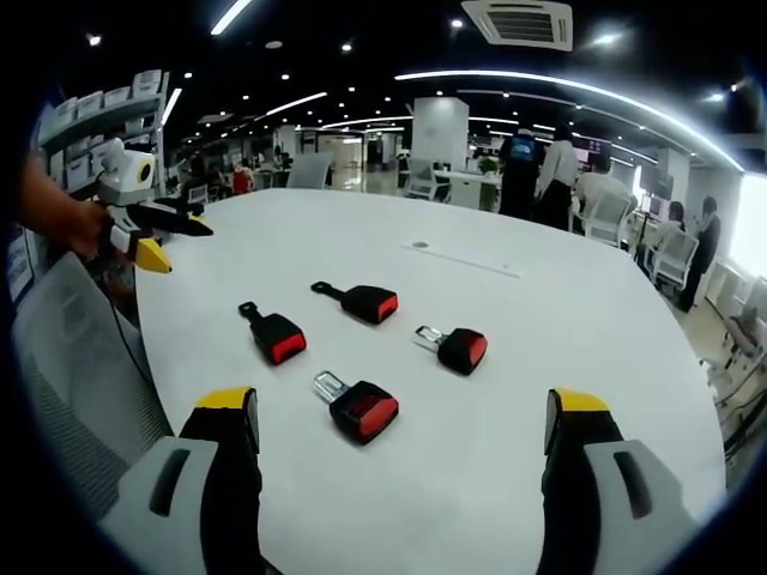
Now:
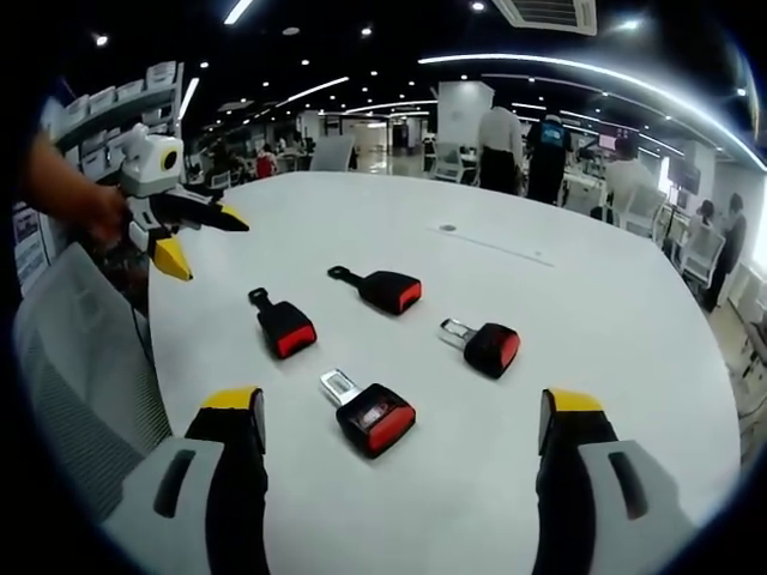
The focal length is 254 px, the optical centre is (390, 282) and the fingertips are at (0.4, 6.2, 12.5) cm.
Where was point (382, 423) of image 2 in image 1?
[370, 412]
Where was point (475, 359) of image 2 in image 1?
[447, 360]
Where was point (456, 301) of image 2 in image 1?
[430, 311]
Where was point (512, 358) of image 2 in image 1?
[480, 358]
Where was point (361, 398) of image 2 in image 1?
[350, 393]
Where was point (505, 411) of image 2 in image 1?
[478, 405]
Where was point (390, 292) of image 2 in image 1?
[369, 304]
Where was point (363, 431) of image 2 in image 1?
[355, 420]
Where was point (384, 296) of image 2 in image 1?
[364, 308]
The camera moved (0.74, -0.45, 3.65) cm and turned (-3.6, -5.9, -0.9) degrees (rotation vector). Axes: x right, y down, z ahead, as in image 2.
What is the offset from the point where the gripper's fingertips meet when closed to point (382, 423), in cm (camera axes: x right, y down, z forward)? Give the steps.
In image 1: (370, 412)
Lens distortion: significant, but it mostly cancels in the depth
Corrected for the turn = (370, 412) rotated by (3.6, 5.9, 0.9) degrees = (395, 392)
Shift in y = 392 − 423 = -31 px
Pixels from centre = 392 − 282 = 110 px
Depth = (focal length × move down − pixels from centre × move ahead) ÷ shift = (254 × (-0.45) − 110 × 3.65) ÷ (-31) = (-114.3 − 401.5) ÷ (-31) = -515.8 ÷ (-31) = 16.6 cm
Right of the camera ≈ -0.6 cm
Down from the camera ≈ 10.4 cm
Offset = (right, down, depth) − fingertips = (-0.6, 10.4, 16.6) − (0.4, 6.2, 12.5) = (-1.0, 4.2, 4.1) cm
Between the fingers? no
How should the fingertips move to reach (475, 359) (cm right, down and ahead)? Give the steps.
In image 1: (447, 360)
Lens distortion: too large to triangulate
Estimated depth ≈ 23.3 cm
Right of the camera ≈ 8.3 cm
Down from the camera ≈ 7.7 cm
Offset = (right, down, depth) − fingertips = (8.3, 7.7, 23.3) − (0.4, 6.2, 12.5) = (7.9, 1.5, 10.8) cm
Between the fingers? no
